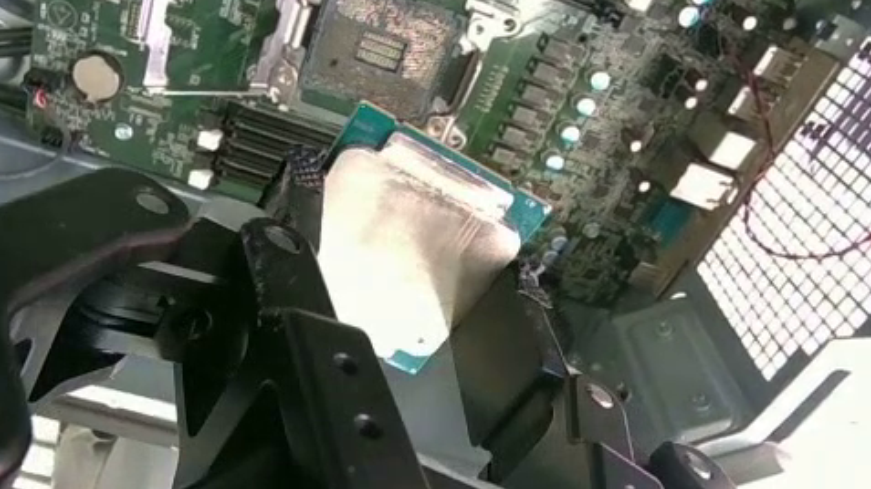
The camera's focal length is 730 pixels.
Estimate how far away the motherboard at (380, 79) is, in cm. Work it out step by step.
True size: about 31.8 cm
Edges: (30, 79), (786, 79)
Size in pixels = 786 - 30 = 756 px
Distance = focal length * true size / size in pixels = 730 * 31.8 / 756 = 30.7 cm
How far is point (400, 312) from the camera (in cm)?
15.0
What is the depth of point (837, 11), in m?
0.279
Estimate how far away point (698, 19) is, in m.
0.295
